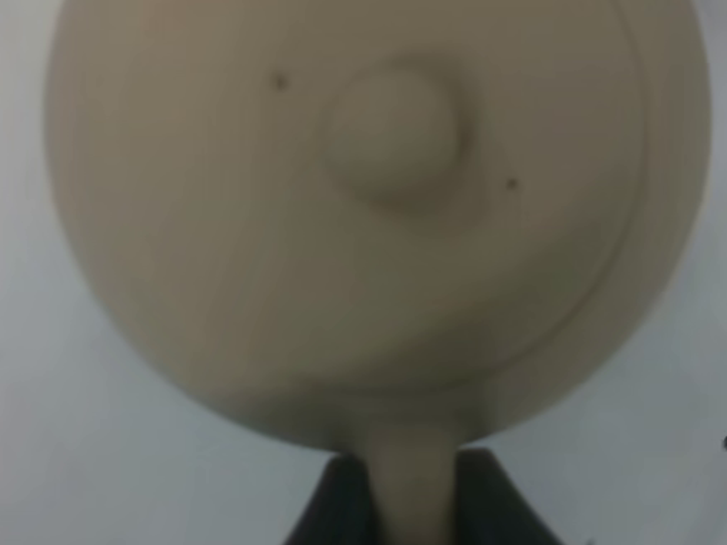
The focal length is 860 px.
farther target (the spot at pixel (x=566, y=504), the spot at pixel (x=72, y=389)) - The spot at pixel (x=566, y=504)
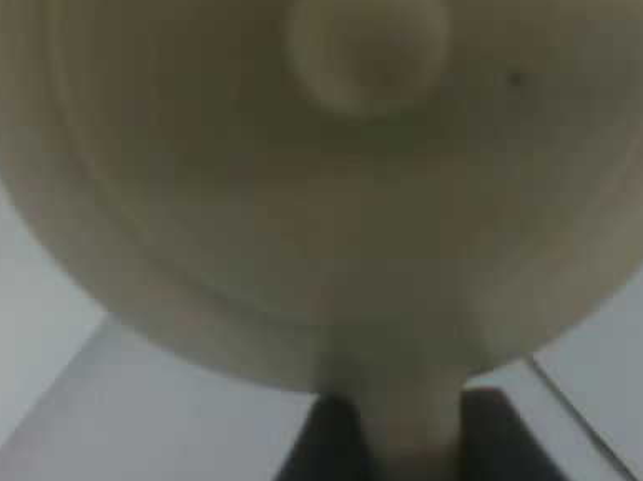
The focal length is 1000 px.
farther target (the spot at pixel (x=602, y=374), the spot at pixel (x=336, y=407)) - The spot at pixel (x=602, y=374)
